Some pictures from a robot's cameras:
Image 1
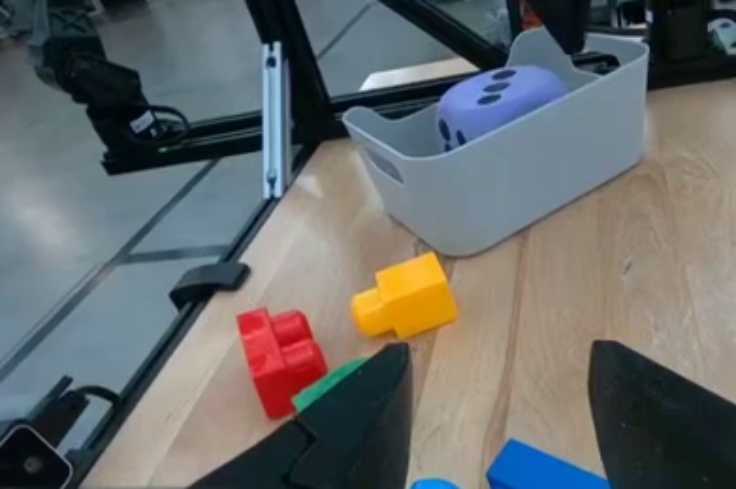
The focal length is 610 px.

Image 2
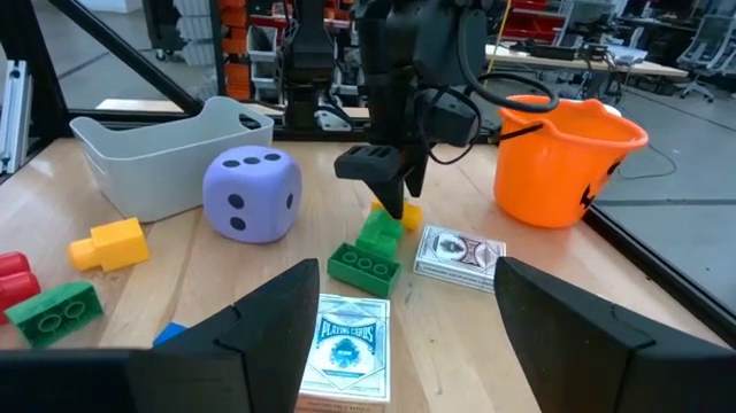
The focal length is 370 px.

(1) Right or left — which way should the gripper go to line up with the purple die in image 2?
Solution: left
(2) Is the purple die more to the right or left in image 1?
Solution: right
